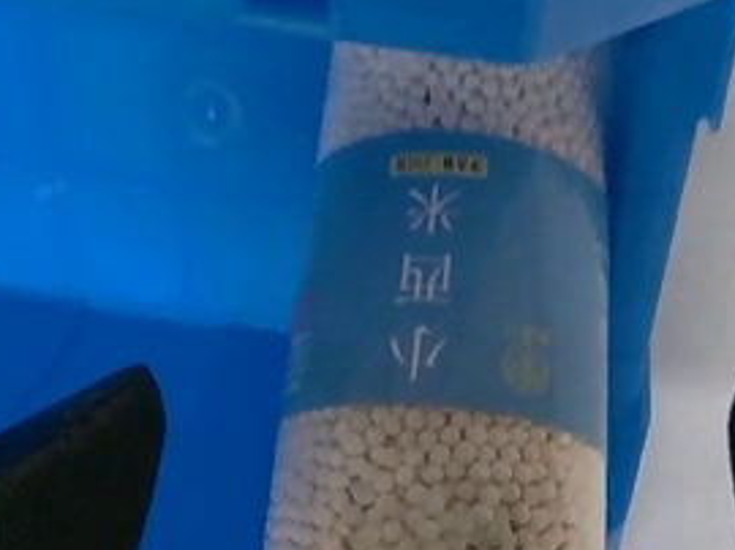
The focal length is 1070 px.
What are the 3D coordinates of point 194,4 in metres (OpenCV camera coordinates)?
(-0.022, -0.034, 0.139)

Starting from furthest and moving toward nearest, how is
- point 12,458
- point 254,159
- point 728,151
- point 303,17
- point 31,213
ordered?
point 31,213
point 254,159
point 728,151
point 303,17
point 12,458

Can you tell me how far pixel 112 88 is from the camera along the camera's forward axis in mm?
269

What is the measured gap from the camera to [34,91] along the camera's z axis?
0.27m

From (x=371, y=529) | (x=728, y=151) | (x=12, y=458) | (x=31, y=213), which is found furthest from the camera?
(x=31, y=213)

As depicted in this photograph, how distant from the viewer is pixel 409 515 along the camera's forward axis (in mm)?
160

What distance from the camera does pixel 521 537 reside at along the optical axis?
0.16 m

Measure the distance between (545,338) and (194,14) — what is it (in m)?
0.07

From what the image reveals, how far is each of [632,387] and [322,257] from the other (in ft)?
0.27

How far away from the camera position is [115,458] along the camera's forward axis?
13.6cm

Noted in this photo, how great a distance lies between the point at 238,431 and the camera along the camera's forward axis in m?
0.27

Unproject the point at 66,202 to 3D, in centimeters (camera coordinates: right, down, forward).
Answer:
(-7.8, -1.9, 29.0)

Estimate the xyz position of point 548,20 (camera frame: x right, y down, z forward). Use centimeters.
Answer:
(2.3, -3.2, 13.3)

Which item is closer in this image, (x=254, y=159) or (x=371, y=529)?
(x=371, y=529)

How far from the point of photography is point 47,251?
300mm

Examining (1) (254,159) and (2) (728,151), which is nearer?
(2) (728,151)

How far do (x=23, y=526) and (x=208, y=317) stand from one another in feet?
0.63

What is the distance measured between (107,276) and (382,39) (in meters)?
0.18

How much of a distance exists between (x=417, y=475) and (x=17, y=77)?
16.5 cm

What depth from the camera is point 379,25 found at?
0.14m

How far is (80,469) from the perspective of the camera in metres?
0.12

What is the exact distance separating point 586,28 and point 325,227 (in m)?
0.07

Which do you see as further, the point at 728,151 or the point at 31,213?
the point at 31,213
